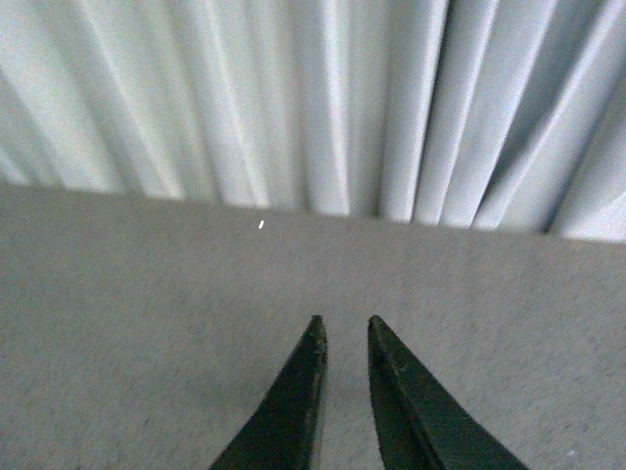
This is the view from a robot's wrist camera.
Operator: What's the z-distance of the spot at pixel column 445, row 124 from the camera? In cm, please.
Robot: 40.4
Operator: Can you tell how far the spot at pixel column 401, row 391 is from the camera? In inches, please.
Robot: 2.8
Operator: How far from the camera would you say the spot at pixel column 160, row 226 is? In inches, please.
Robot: 23.9
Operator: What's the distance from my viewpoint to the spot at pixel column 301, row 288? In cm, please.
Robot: 48.5
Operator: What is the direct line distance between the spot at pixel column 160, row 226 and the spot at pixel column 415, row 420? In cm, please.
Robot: 60.0
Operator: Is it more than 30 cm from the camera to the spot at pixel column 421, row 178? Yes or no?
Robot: Yes.
